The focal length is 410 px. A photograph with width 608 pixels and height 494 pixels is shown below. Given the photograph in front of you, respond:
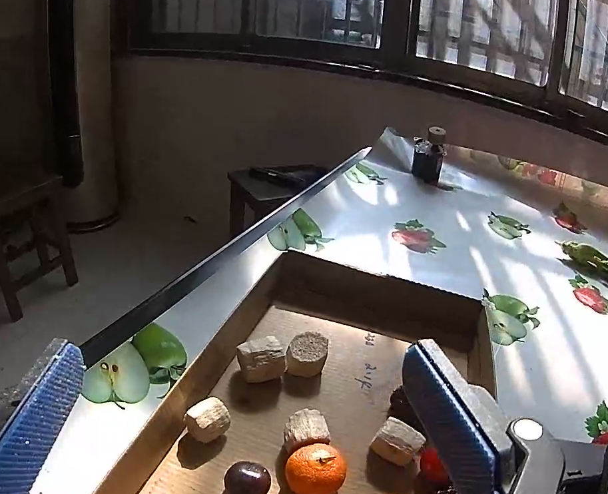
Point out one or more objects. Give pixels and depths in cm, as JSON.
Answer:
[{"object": "dark bottle", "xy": [429, 160], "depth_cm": 72.6}, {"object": "dark round fruit", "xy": [247, 480], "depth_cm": 20.6}, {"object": "wooden stool", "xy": [10, 196], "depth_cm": 113.7}, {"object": "shallow cardboard tray", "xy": [172, 397], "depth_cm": 23.7}]

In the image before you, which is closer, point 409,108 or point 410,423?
point 410,423

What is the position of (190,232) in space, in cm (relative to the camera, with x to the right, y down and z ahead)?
(-56.0, -7.2, 196.6)

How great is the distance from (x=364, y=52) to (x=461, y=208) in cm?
106.4

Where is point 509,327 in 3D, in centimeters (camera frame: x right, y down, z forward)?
(22.1, 8.6, 39.3)

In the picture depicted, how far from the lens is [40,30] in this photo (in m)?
1.345

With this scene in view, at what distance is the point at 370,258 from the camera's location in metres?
0.484

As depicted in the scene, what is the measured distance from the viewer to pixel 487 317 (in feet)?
1.124

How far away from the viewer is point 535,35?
1.178m

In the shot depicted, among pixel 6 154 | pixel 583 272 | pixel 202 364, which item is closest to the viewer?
pixel 202 364

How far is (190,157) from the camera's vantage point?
1.821 m

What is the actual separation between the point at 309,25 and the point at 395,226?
1.319 m

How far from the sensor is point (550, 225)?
641 mm

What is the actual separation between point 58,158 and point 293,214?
5.343ft

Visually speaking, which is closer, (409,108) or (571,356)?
(571,356)

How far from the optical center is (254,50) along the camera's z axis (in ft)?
5.276

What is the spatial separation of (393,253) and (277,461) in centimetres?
31.7

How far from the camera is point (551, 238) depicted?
0.592 meters
